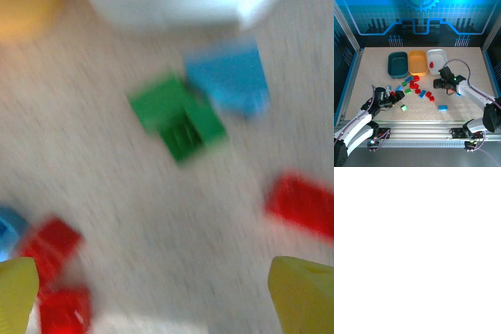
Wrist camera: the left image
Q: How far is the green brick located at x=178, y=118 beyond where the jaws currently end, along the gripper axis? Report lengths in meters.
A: 0.12 m
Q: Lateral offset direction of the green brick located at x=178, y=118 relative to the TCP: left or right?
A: right
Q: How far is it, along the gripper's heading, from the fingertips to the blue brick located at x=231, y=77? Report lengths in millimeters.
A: 114 mm
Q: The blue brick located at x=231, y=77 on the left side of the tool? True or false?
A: false
